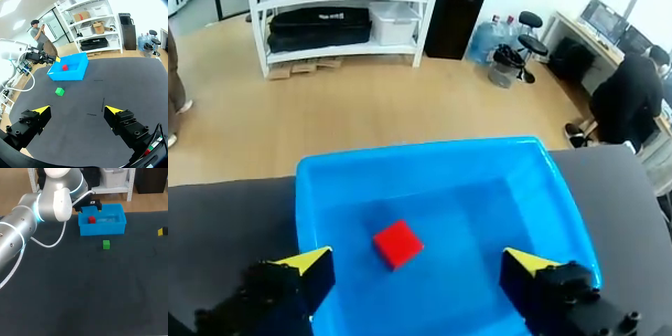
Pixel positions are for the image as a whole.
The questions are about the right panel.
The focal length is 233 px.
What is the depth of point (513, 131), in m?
1.433
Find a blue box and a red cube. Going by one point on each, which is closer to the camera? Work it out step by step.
Blue box: pixel (539, 228), depth ~ 21.5 cm
Red cube: pixel (397, 242), depth ~ 17.1 cm
Depths: 17.1 < 21.5
Closer: red cube
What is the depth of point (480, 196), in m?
0.244
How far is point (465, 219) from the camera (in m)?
0.225
